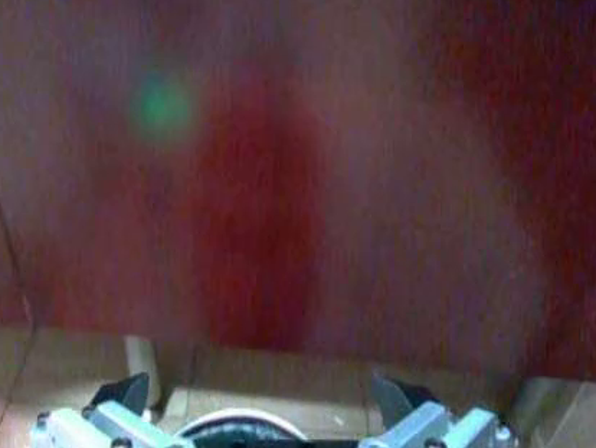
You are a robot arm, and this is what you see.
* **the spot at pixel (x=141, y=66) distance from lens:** 41.9 cm
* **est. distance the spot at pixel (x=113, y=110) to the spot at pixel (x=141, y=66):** 4.8 cm
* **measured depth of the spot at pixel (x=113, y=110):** 43.8 cm
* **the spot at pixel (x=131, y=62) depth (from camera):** 41.6 cm
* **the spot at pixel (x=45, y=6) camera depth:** 39.0 cm
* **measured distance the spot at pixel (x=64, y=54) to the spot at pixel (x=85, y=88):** 3.0 cm
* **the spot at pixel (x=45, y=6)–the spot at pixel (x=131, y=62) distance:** 8.2 cm
